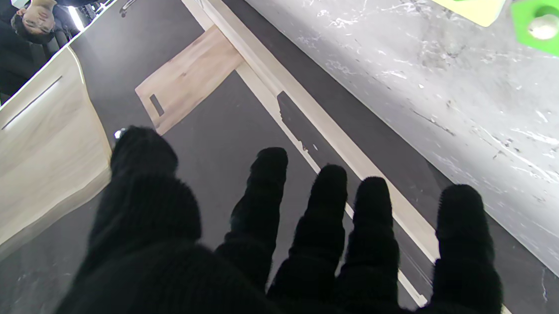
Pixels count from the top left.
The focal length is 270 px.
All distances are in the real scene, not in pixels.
The direct distance between the point at (216, 34) and the point at (325, 25) works out to 48 cm.
By my estimate, the point at (227, 180) is 60 cm from the camera.
The point at (317, 77) is at a depth of 60 cm.
The point at (227, 180) and the point at (527, 168) are 49 cm apart.
The 3D distance between the point at (422, 107) and the point at (317, 77) comes to 31 cm.
